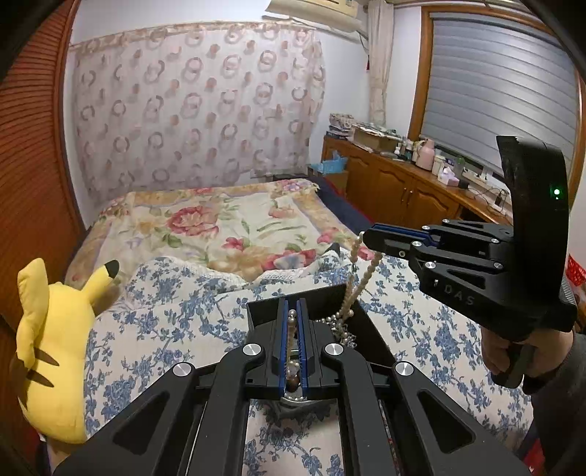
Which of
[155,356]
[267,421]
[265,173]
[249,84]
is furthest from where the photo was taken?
[265,173]

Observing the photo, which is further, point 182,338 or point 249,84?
point 249,84

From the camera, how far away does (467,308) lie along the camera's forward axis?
91mm

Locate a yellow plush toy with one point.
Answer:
[55, 340]

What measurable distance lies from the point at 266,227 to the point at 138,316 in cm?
78.4

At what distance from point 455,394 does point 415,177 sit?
1446mm

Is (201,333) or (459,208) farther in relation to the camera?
(459,208)

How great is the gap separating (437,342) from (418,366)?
0.062m

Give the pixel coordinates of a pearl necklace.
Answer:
(361, 282)

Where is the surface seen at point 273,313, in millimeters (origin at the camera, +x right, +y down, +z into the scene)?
(-23, 78, 263)

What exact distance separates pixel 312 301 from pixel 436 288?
18.1 cm

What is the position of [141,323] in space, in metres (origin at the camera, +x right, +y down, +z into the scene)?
(-0.212, 0.105, 0.253)

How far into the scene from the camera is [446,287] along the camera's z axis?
10.3cm

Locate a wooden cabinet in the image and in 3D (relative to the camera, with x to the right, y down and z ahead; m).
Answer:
(403, 183), at (0.785, -0.467, 1.420)

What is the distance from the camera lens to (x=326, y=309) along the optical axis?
289 mm

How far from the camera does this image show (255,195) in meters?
1.269

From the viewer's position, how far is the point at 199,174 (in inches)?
72.22

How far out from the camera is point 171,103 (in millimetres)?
1354

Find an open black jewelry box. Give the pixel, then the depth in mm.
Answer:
[264, 311], 255 mm

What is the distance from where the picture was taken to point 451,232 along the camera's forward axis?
0.492 feet

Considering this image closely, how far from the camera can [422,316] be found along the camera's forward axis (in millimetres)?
314

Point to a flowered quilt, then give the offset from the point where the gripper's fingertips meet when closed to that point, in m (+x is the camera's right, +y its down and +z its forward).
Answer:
(220, 219), offset (-0.343, -0.174, 0.896)
